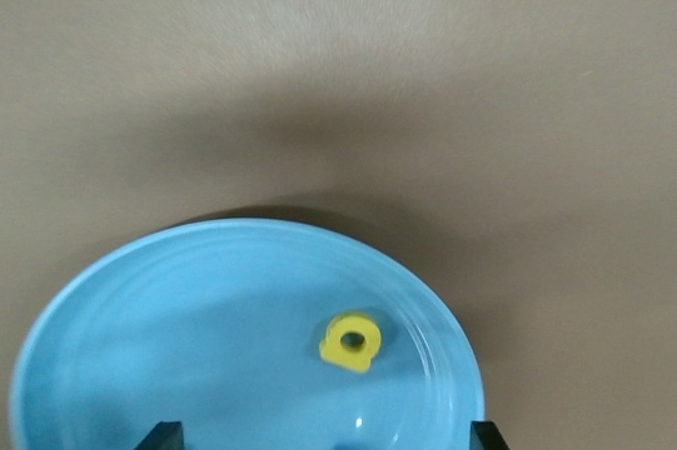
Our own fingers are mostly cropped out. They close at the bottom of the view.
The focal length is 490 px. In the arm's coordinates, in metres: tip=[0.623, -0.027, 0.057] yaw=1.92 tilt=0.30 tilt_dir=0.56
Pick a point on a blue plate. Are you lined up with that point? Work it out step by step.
Blue plate: pixel (144, 344)
Where the gripper would land: (327, 347)
Error right in the picture ≈ -0.080 m
Error up in the picture ≈ 0.003 m
Picture right, in the arm's axes = (cos(yaw), sin(yaw)) = (cos(1.92), sin(1.92)) = (-0.342, 0.940)
Picture up, in the arm's axes = (-sin(yaw), cos(yaw)) = (-0.940, -0.342)
Move = error right * picture right + error up * picture up = -0.080 * (-0.342, 0.940) + 0.003 * (-0.940, -0.342) = (0.025, -0.076) m
Goal = tip + move = (0.623, -0.027) + (0.025, -0.076) = (0.648, -0.103) m
Distance to move = sqrt(0.025^2 + (-0.076)^2) = 0.080 m
Lined up (within 0.02 m)? 0.080 >= 0.02, so no
